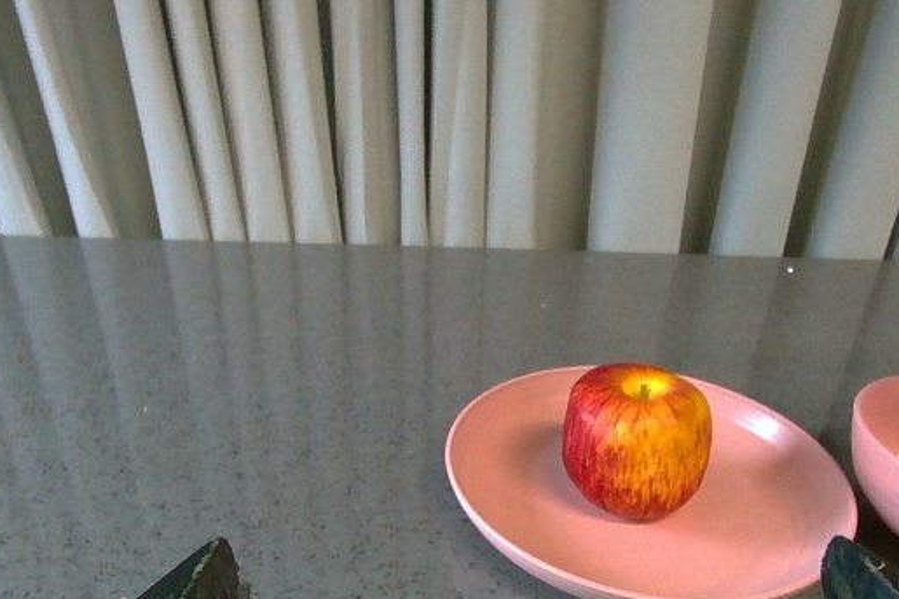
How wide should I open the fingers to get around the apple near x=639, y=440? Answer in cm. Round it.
about 7 cm
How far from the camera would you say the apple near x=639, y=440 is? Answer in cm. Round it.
about 30 cm
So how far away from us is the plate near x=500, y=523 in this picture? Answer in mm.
about 324 mm
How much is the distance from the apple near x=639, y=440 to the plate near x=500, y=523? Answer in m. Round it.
about 0.07 m
